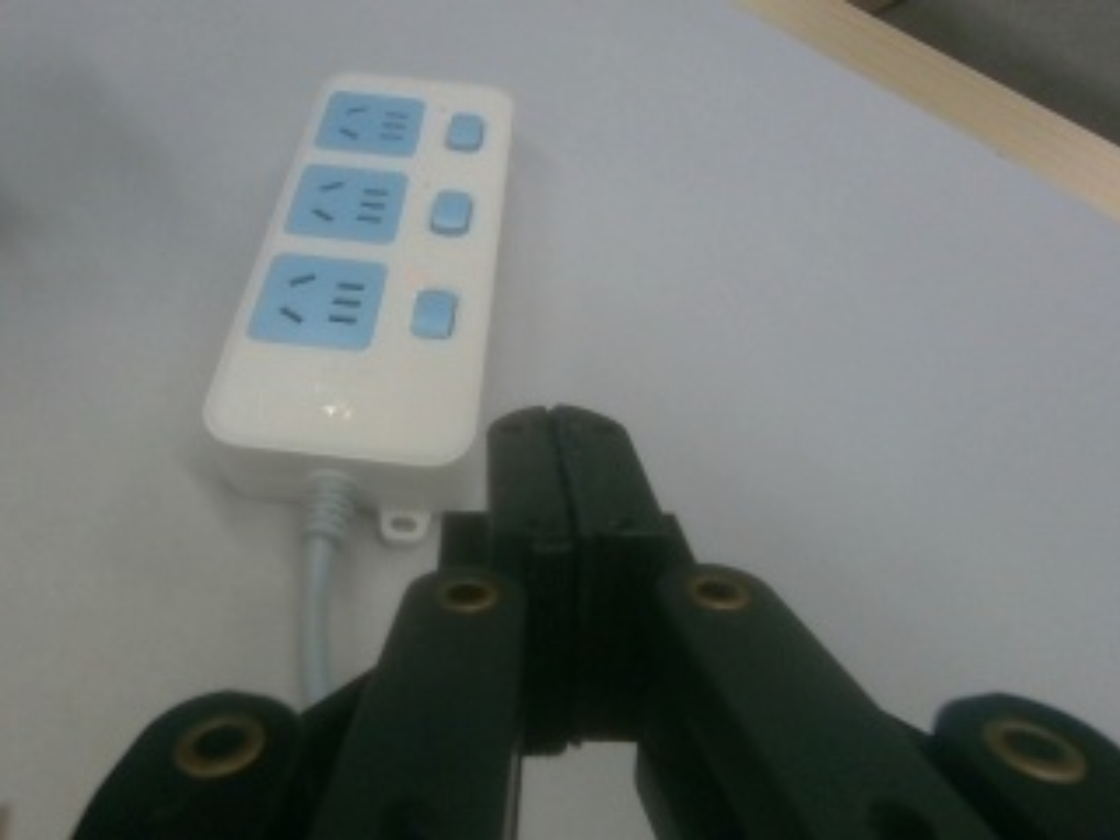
| the power strip width (real) | 6.8 cm |
| the power strip z-depth | 19.8 cm |
